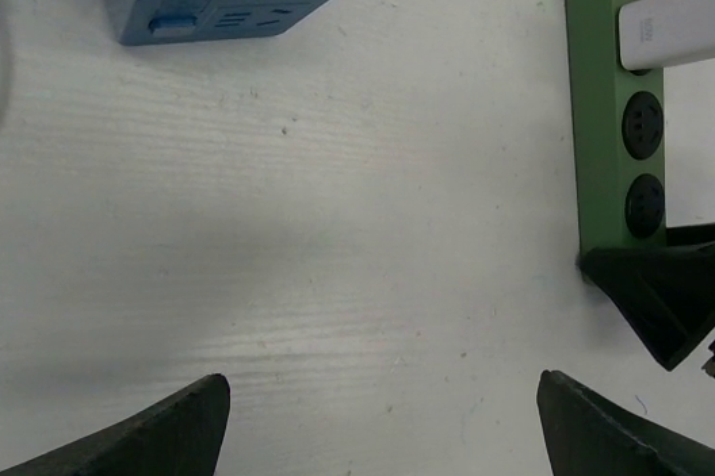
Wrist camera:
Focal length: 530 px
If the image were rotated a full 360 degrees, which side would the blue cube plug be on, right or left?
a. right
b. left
b
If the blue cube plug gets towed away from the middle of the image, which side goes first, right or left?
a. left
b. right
a
